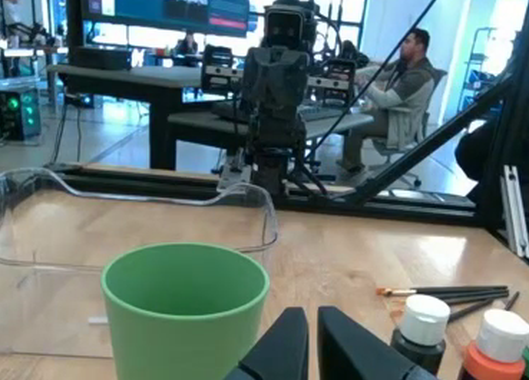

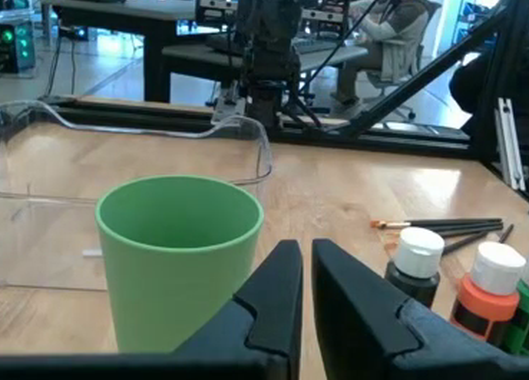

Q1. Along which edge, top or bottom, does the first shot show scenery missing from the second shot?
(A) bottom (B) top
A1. B

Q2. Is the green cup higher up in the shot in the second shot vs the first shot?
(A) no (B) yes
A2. B

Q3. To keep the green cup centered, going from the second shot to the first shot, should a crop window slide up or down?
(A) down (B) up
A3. A

